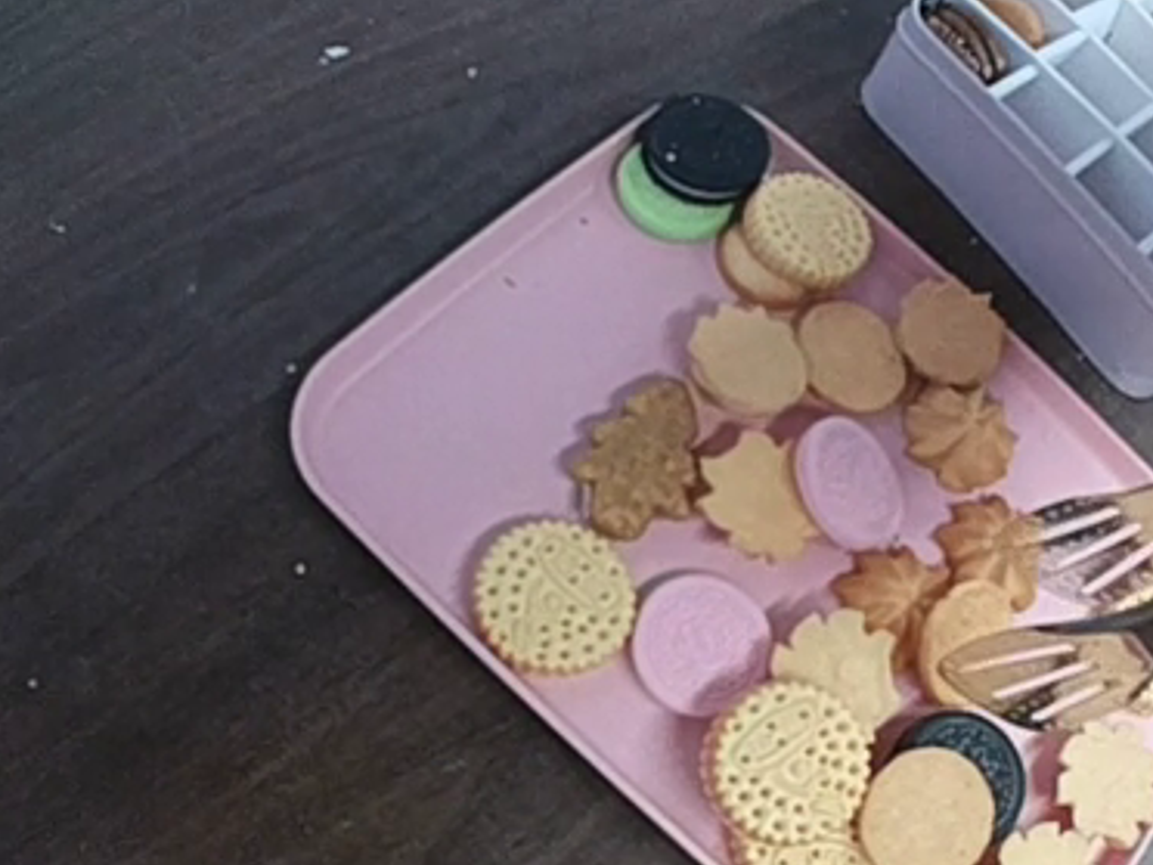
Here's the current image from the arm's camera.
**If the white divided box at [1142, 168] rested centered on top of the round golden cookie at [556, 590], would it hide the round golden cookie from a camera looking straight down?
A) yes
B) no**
A

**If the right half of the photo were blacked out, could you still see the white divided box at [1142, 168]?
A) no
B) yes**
A

